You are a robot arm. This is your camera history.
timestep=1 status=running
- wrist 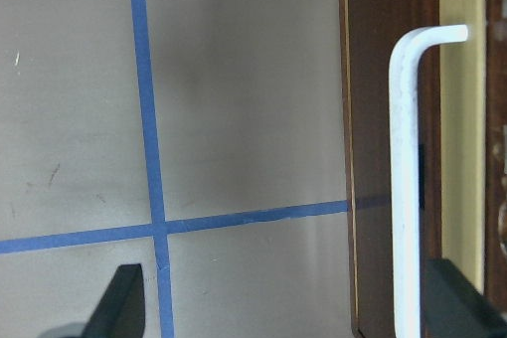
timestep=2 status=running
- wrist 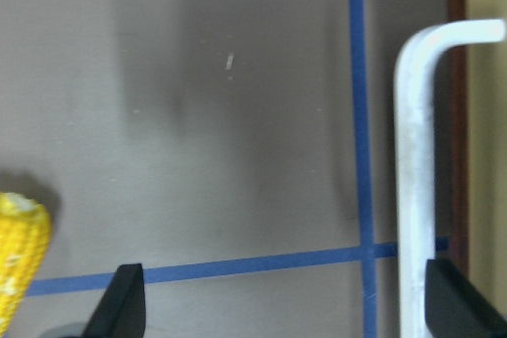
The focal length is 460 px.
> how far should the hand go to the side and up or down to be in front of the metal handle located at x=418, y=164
It needs 6.1 centimetres right and 2.8 centimetres up.
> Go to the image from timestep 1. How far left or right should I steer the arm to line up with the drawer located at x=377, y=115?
It's 7.5 centimetres right.
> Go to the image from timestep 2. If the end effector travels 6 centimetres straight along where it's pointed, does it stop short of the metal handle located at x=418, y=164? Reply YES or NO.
NO
